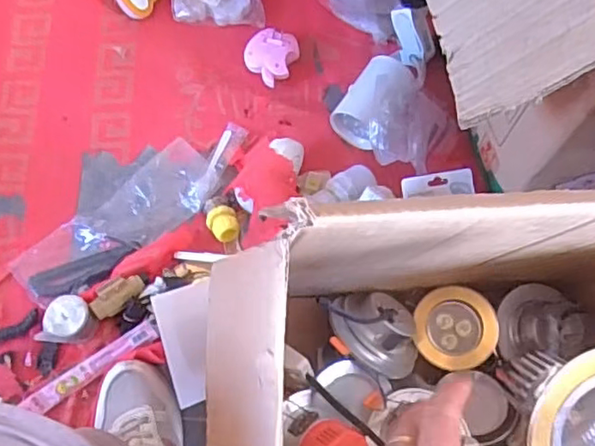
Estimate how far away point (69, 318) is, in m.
0.682
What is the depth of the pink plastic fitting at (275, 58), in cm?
85.6
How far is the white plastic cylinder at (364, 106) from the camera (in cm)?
81.0
